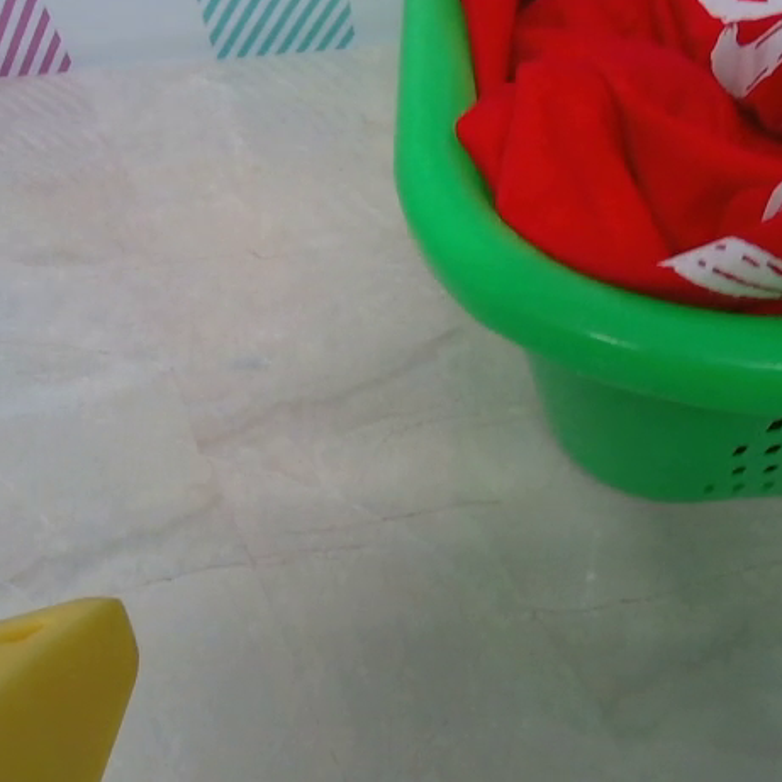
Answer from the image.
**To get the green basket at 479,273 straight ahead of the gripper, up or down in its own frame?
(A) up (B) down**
A

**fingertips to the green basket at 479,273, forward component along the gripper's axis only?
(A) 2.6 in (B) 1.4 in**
B

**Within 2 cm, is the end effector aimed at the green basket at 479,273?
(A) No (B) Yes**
A

